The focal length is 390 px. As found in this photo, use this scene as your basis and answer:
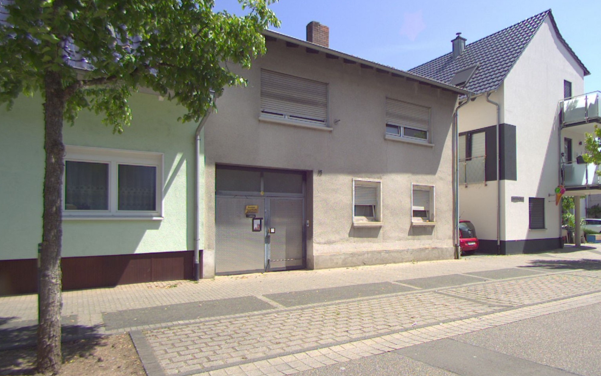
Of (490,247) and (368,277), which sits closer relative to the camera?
(368,277)

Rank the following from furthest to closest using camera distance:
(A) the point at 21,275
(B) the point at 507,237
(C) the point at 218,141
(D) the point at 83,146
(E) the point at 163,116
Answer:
(B) the point at 507,237, (C) the point at 218,141, (E) the point at 163,116, (D) the point at 83,146, (A) the point at 21,275

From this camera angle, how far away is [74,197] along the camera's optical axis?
27.0 ft

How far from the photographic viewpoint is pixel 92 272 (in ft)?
26.8

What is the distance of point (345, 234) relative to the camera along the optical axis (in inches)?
462

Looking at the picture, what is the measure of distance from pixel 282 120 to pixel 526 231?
12834 mm

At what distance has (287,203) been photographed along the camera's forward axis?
36.4ft

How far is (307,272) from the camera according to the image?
10054mm

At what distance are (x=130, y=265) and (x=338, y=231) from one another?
5.75m

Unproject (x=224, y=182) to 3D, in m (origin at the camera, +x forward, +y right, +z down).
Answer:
(10.16, -1.97, -0.14)

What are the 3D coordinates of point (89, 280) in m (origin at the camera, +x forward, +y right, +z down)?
(8.16, -4.39, 1.84)

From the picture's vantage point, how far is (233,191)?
33.5ft

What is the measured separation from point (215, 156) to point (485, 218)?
1247 centimetres

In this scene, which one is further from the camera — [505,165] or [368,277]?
[505,165]

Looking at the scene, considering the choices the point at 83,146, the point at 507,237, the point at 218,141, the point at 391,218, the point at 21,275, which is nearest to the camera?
the point at 21,275

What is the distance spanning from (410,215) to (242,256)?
633 centimetres

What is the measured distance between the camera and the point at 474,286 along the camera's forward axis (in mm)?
8273

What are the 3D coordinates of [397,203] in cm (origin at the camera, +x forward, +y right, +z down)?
(1289, 325, 51)

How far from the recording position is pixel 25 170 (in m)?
7.68

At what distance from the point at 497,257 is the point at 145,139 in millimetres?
12124

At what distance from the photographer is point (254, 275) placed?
31.4ft

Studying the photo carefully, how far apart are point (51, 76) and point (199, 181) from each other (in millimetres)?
5235

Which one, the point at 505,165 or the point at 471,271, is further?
the point at 505,165
